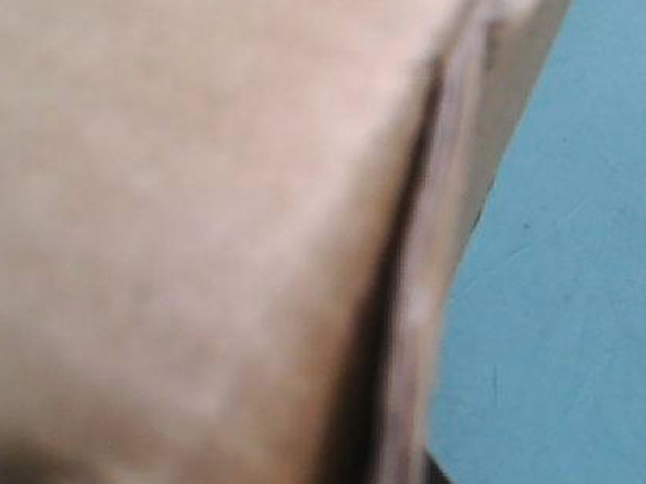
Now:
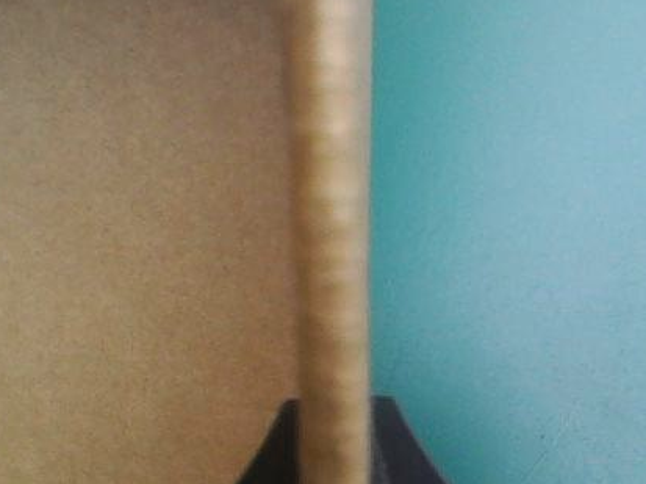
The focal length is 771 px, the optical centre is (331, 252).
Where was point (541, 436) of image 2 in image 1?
[525, 225]
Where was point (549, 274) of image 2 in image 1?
[582, 50]
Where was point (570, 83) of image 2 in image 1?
out of view
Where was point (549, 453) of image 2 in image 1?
[531, 247]
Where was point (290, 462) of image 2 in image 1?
on the gripper
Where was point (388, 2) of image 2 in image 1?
out of view
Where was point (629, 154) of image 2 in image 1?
out of view
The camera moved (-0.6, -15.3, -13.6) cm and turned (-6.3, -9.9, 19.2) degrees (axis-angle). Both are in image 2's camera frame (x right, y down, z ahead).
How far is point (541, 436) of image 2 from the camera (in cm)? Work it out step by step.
In image 1: (525, 225)
Lens distortion: small
Corrected for the turn = (525, 225) rotated by (6.3, 9.9, -19.2) degrees = (640, 46)
Shift in y = 46 − 436 = -390 px
Pixels from centre = 46 − 252 = -206 px
Depth = (focal length × move down − pixels from centre × move ahead) / shift = (771 × (-15.3) − (-206) × (-13.6)) / (-390) = (-11796.3 − 2801.6) / (-390) = -14597.9 / (-390) = 37.4 cm
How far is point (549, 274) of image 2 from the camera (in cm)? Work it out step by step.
In image 1: (582, 50)
Lens distortion: small
Corrected for the turn = (582, 50) rotated by (6.3, 9.9, -19.2) degrees = (644, -164)
Shift in y = -164 − 274 = -438 px
Pixels from centre = -164 − 252 = -416 px
Depth = (focal length × move down − pixels from centre × move ahead) / shift = (771 × (-15.3) − (-416) × (-13.6)) / (-438) = (-11796.3 − 5657.6) / (-438) = -17453.9 / (-438) = 39.8 cm
